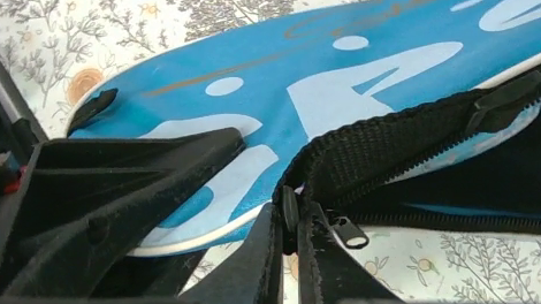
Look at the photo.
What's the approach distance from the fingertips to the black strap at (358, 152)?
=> about 12 mm
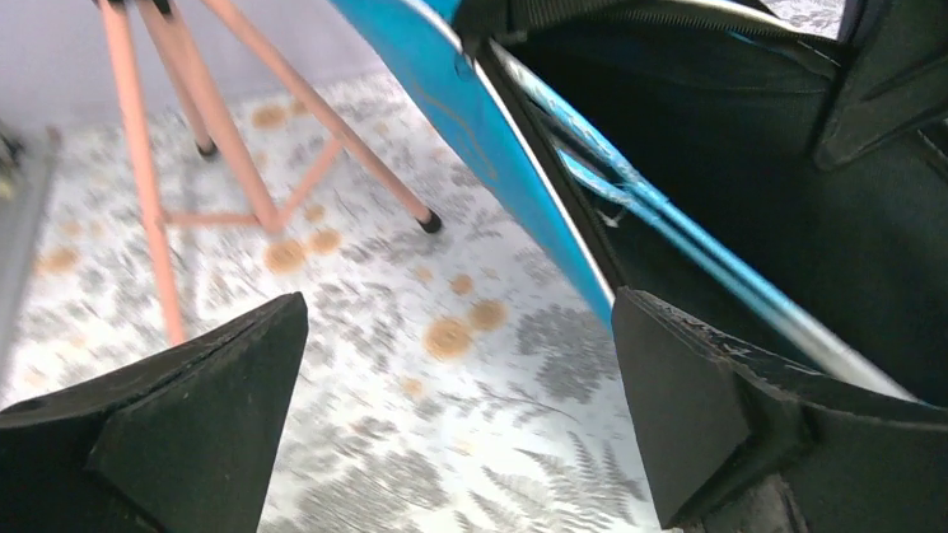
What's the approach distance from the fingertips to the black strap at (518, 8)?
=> about 129 mm
